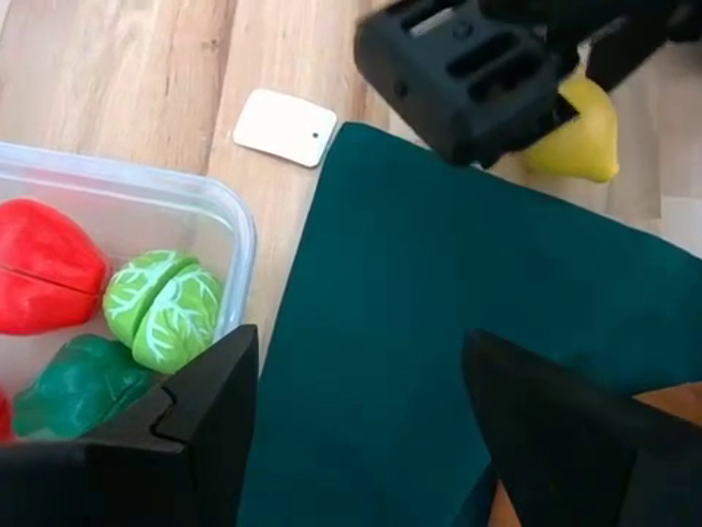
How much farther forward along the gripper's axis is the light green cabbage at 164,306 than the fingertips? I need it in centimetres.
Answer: About 7.7 cm
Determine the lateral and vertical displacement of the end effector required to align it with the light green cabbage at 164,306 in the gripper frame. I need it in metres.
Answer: Left by 0.070 m / down by 0.025 m
